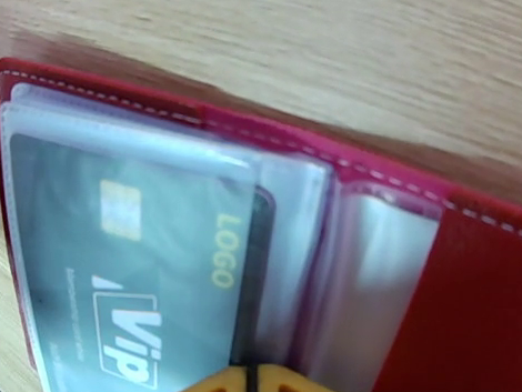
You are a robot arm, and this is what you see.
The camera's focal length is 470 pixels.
**Question:** From the silvery grey credit card at (122,261), is the gripper toward the left or right edge of the image?
**Answer:** right

**Question:** what vertical direction in the picture gets the gripper closer to the silvery grey credit card at (122,261), down or up?
**Answer:** up

